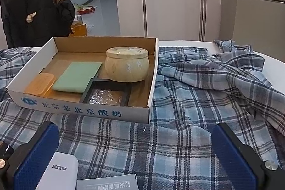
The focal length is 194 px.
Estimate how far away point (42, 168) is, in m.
0.081
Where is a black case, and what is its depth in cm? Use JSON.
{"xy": [0, 150], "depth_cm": 18.9}
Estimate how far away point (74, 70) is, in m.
0.365
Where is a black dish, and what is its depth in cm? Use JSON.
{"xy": [107, 95], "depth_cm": 30.2}
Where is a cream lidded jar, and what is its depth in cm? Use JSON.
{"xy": [127, 64], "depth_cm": 29.3}
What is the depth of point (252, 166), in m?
0.063
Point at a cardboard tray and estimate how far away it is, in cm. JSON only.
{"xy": [83, 107], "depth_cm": 25.3}
